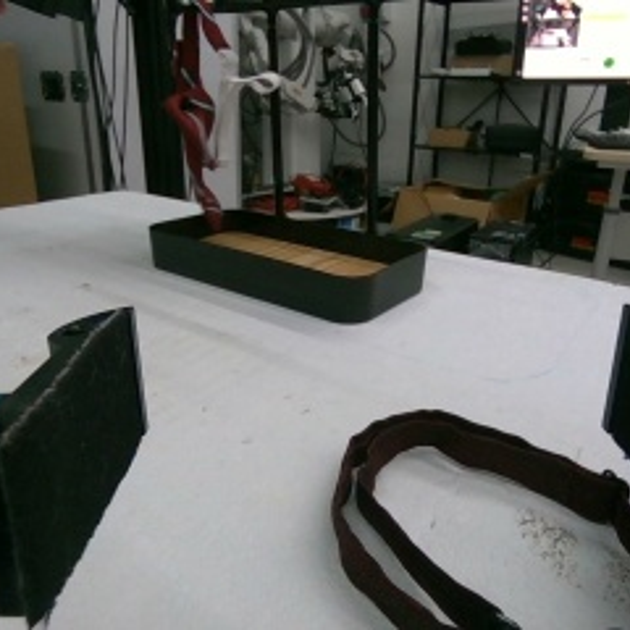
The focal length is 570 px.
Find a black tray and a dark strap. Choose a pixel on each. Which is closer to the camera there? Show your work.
Black tray: pixel (339, 297), depth ≈ 33.7 cm
Dark strap: pixel (476, 444), depth ≈ 20.9 cm
Compare the depths: 20.9 < 33.7
Closer to the camera: dark strap
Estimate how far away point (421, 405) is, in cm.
25.7
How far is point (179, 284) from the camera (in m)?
0.402
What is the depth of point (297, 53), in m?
2.802
